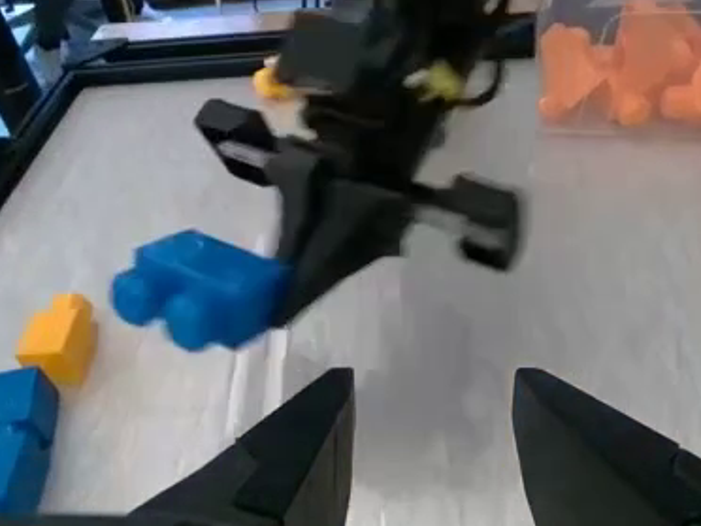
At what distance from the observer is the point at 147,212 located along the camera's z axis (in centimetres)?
51.4

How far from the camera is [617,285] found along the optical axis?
0.41 m

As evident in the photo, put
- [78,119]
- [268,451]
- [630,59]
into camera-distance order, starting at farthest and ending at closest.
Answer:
[78,119], [630,59], [268,451]

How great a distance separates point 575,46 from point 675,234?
0.17 m

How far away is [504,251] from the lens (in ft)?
0.93

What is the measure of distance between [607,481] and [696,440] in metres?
0.31

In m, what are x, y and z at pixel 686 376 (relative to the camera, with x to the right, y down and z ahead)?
(0.198, 0.067, 0.351)

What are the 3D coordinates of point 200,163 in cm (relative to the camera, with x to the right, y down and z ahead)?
(-13.6, -9.0, 56.0)

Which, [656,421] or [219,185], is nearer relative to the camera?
[656,421]

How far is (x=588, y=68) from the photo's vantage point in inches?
19.83

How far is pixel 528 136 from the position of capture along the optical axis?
1.778 ft

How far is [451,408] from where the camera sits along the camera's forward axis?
0.35 meters

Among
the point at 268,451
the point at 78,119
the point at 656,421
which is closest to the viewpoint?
the point at 268,451

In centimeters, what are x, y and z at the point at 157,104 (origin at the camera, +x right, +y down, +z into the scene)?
(-20.1, -16.4, 64.6)

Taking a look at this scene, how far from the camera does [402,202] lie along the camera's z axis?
29.2 centimetres

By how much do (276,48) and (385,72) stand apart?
0.50m

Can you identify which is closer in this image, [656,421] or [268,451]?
[268,451]

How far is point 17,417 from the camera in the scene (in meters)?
0.34

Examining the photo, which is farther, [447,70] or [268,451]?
[447,70]

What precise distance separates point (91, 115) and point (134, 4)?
6.001 ft

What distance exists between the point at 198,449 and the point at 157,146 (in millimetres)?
336

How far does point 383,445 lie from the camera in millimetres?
338

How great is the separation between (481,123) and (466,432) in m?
0.32
